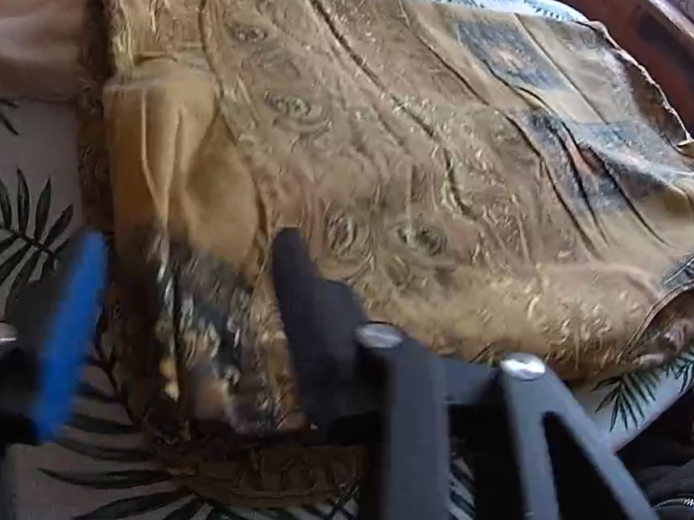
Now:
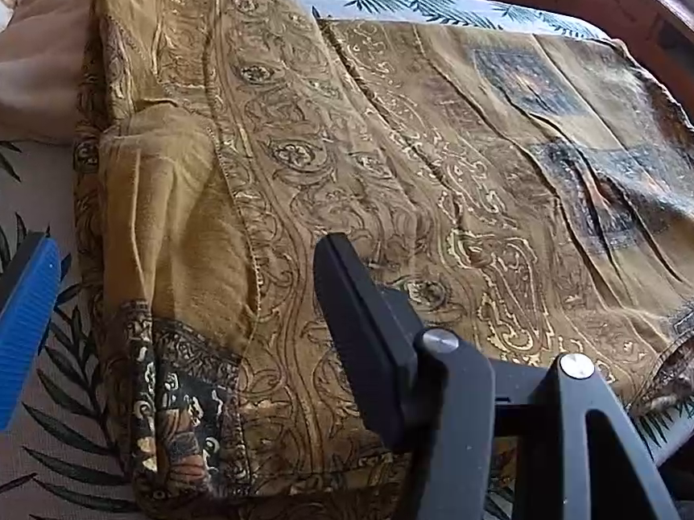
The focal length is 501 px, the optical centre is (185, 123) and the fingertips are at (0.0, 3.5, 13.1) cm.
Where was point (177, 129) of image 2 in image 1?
[179, 77]
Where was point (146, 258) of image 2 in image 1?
[159, 187]
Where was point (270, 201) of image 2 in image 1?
[272, 144]
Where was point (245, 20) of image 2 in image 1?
out of view
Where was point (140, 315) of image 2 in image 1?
[157, 235]
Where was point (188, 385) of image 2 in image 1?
[204, 311]
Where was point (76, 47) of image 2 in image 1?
[76, 5]
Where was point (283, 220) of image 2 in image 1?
[286, 161]
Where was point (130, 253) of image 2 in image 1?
[143, 182]
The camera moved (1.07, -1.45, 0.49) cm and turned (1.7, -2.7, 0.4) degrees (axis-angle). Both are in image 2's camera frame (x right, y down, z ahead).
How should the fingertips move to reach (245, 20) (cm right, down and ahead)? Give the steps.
Match in image 1: out of view, so can't triangulate
Estimated depth ≈ 29.6 cm
Right of the camera = (x − centre x) × depth / focal length = (245 − 185) × 29.6 / 501 = 3.5 cm
Down from the camera = (y − centre y) × depth / focal length = (20 − 123) × 29.6 / 501 = -6.1 cm
Offset = (right, down, depth) − fingertips = (3.5, -6.1, 29.6) − (0.0, 3.5, 13.1) = (3.5, -9.6, 16.5) cm
Between the fingers? no
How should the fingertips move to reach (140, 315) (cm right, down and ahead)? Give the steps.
Match in image 1: (157, 235)
Lens distortion: too large to triangulate
Estimated depth ≈ 14.5 cm
Right of the camera ≈ -1.4 cm
Down from the camera ≈ 5.9 cm
Offset = (right, down, depth) − fingertips = (-1.4, 5.9, 14.5) − (0.0, 3.5, 13.1) = (-1.4, 2.4, 1.4) cm
Between the fingers? no
